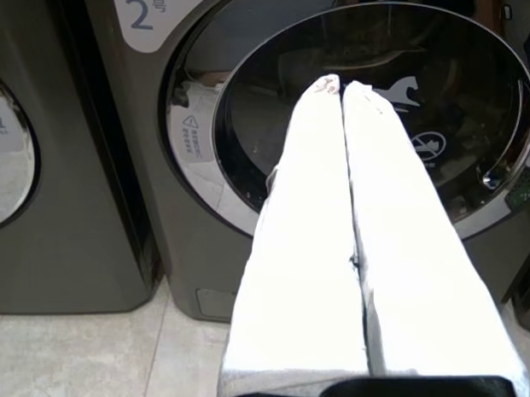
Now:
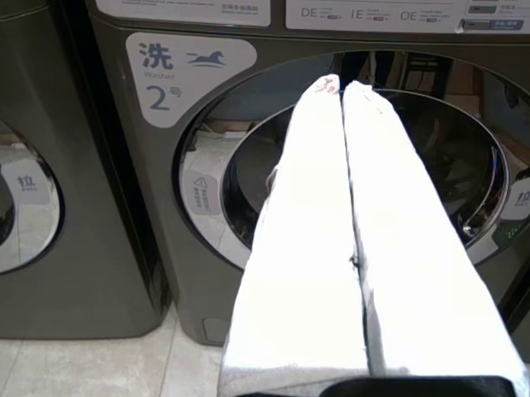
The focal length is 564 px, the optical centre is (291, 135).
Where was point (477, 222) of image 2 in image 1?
[498, 174]
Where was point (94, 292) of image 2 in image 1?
[77, 259]
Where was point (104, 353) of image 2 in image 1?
[90, 328]
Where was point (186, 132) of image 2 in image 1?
[173, 58]
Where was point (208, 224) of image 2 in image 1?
[201, 175]
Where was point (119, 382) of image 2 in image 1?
[105, 359]
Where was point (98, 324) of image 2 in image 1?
[83, 296]
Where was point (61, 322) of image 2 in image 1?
[43, 294]
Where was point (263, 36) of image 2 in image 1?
out of view
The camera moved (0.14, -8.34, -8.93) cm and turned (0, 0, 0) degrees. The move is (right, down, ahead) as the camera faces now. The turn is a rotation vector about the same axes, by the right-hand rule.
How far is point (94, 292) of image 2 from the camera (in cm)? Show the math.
In image 1: (77, 259)
Lens distortion: small
With the camera's turn undone = (77, 259) rotated by (0, 0, 0) degrees = (77, 259)
Shift in y = 259 − 292 = -33 px
Pixels from centre = 259 − 135 = 124 px
Depth = (focal length × move down − pixels from centre × move ahead) / shift = (564 × (-8.34) − 124 × (-8.93)) / (-33) = (-4703.76 − (-1107.32)) / (-33) = -3596.44 / (-33) = 109.0 cm
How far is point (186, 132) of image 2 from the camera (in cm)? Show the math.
In image 1: (173, 58)
Lens distortion: small
With the camera's turn undone = (173, 58) rotated by (0, 0, 0) degrees = (173, 58)
Shift in y = 58 − 132 = -74 px
Pixels from centre = 58 − 135 = -77 px
Depth = (focal length × move down − pixels from centre × move ahead) / shift = (564 × (-8.34) − (-77) × (-8.93)) / (-74) = (-4703.76 − 687.61) / (-74) = -5391.37 / (-74) = 72.9 cm
